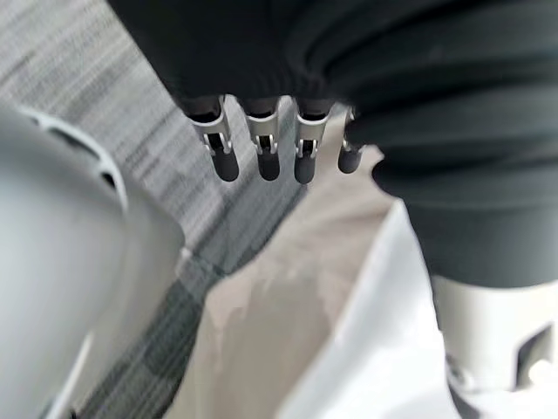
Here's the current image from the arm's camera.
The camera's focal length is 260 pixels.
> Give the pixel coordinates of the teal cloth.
I don't see the teal cloth anywhere in the frame.
> whether the spot at pixel [248, 78] is farther from the viewer than the black ribbed cover at [419, 87]
Write 1 for yes and 0 for no.
1
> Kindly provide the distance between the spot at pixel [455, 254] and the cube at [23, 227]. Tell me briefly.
This photo doesn't show any cube.
